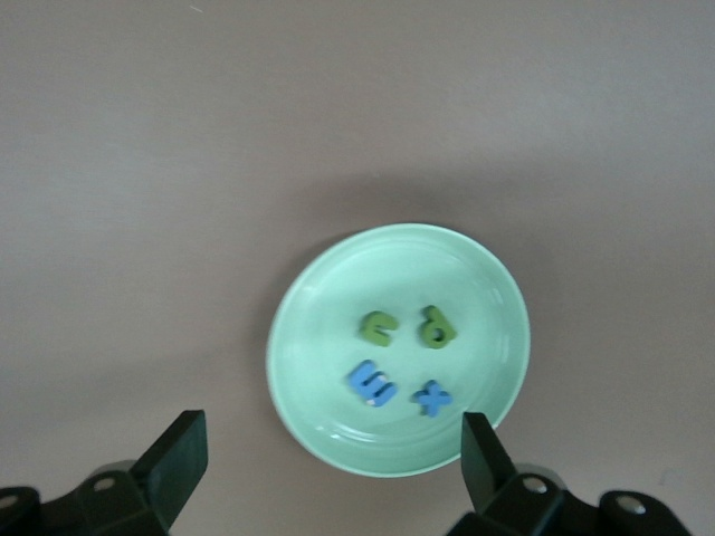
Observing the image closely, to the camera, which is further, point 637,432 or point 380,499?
point 637,432

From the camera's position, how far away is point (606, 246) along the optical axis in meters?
0.363

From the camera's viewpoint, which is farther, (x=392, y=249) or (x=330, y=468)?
(x=330, y=468)

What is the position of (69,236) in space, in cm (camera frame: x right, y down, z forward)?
(-19.9, -2.5, 29.3)

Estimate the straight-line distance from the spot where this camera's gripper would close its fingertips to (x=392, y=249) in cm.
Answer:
18.1

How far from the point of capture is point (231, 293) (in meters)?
0.319

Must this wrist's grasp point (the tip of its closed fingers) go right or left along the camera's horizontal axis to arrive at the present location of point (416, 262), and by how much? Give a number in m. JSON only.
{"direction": "right", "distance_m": 0.052}

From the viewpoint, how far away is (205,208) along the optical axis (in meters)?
0.305

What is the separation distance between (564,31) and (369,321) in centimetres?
26.3

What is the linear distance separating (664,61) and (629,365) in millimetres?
257

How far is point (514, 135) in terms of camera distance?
0.332m

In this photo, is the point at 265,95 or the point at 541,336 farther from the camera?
the point at 541,336

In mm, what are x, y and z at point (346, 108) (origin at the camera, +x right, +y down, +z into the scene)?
(-10, -117, 308)

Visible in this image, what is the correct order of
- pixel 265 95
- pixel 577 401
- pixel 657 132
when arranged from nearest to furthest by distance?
pixel 265 95, pixel 657 132, pixel 577 401

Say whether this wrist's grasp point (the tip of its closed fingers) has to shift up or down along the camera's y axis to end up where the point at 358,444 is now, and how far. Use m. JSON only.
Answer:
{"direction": "down", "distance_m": 0.076}

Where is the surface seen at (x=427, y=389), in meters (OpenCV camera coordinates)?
(0.054, 0.095, 0.351)

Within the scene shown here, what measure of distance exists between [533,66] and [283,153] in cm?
19.9

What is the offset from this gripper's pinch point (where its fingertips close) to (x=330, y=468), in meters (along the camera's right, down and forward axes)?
(-0.016, 0.101, 0.196)

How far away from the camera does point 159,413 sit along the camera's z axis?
32.7cm

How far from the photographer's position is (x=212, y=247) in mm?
311

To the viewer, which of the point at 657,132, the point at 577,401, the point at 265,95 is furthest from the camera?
the point at 577,401

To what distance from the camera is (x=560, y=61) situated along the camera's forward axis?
0.327 metres

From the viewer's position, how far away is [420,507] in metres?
0.383

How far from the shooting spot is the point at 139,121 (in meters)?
0.287

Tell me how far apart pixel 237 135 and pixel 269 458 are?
251mm

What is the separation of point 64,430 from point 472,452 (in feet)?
1.044

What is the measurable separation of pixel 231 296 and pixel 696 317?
41.1 centimetres
